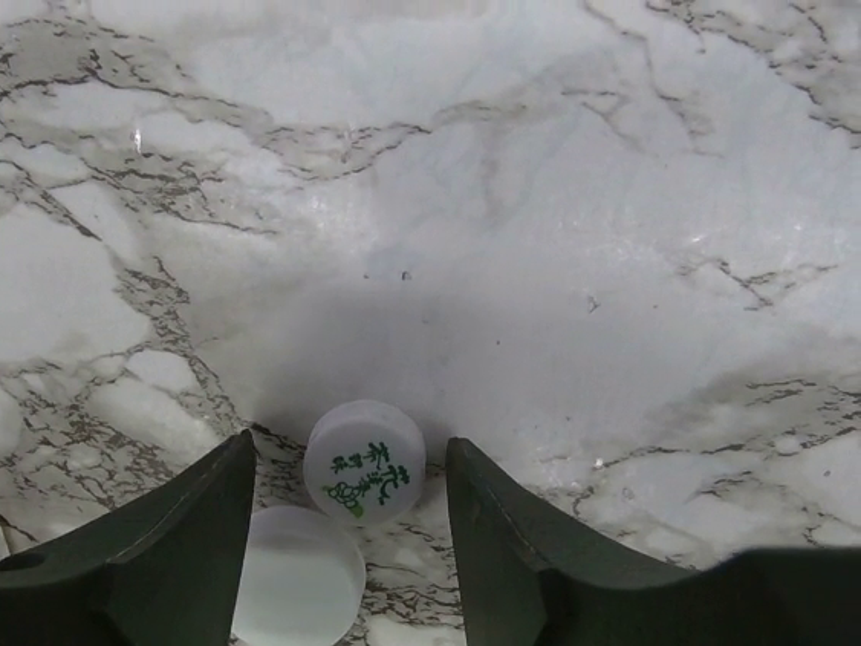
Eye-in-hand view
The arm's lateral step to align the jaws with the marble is 4.7 centimeters right.
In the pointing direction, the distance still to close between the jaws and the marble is 3.1 centimeters.
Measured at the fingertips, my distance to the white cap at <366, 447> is 0.7 centimeters.
